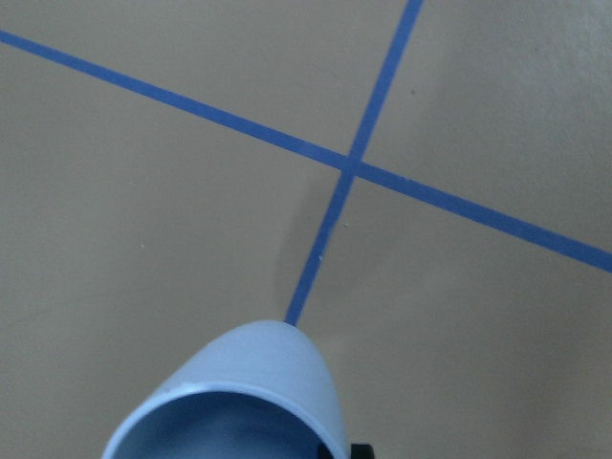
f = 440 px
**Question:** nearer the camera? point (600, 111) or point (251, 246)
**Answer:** point (600, 111)

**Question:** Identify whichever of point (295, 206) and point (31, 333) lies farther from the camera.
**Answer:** point (31, 333)

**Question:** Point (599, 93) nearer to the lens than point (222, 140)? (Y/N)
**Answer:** Y

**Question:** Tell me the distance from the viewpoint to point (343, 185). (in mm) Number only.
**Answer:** 295

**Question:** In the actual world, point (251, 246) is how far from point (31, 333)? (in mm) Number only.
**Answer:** 224

